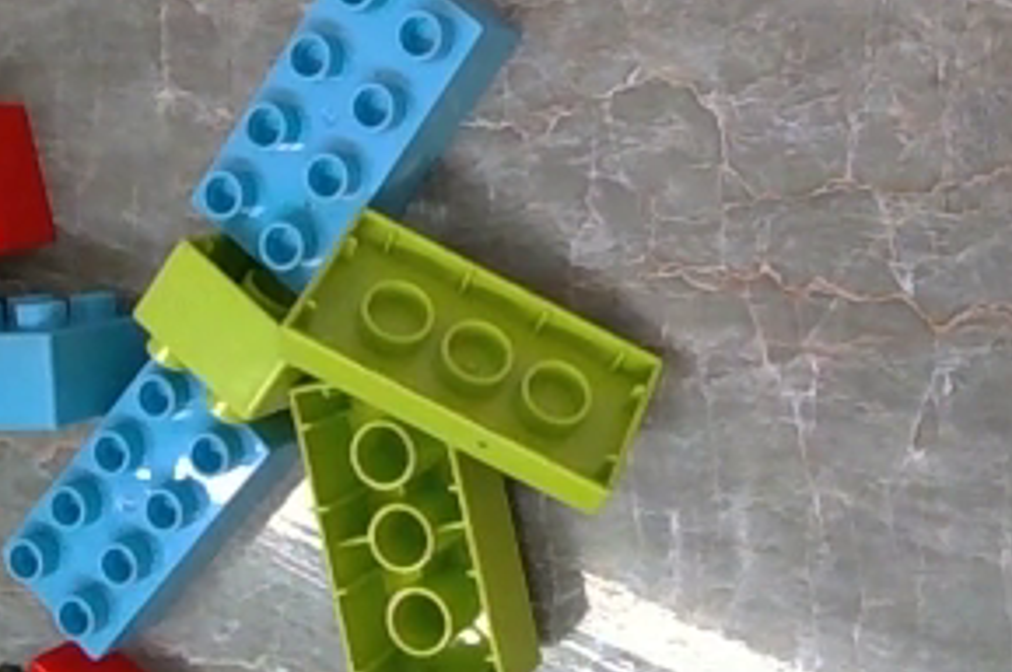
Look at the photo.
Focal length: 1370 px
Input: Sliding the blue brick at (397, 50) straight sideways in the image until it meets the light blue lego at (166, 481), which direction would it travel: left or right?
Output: left
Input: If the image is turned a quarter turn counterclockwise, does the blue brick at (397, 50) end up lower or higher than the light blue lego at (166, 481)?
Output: higher
